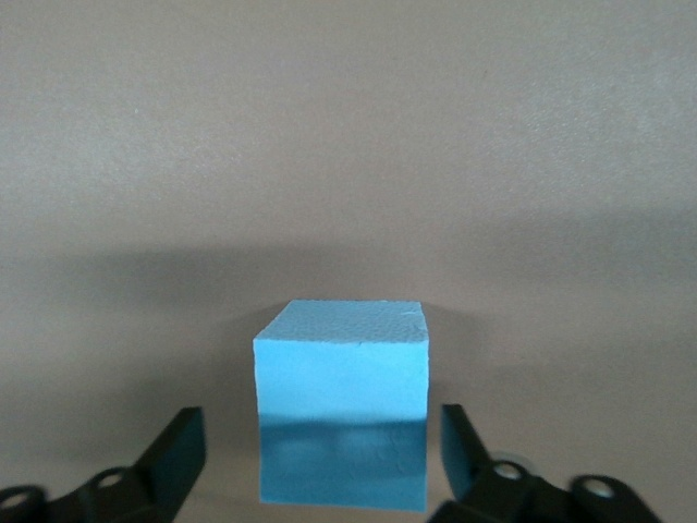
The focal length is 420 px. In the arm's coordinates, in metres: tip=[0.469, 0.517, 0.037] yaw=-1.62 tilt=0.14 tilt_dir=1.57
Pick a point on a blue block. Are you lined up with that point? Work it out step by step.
Blue block: pixel (341, 420)
Where the gripper would land: (323, 416)
Gap right in the image ≈ 0.012 m
Gap up in the image ≈ 0.015 m
Image right, in the arm's axes = (cos(yaw), sin(yaw)) = (cos(-1.62), sin(-1.62)) = (-0.049, -0.999)
Image up, in the arm's axes = (-sin(yaw), cos(yaw)) = (0.999, -0.049)
Move = gap right × image right + gap up × image up = 0.012 × (-0.049, -0.999) + 0.015 × (0.999, -0.049) = (0.014, -0.013) m
Target = tip + move = (0.469, 0.517) + (0.014, -0.013) = (0.483, 0.504) m
Distance to move = √(0.014² + (-0.013)²) = 0.019 m
Lined up (within 0.02 m)? 0.019 < 0.02, so yes
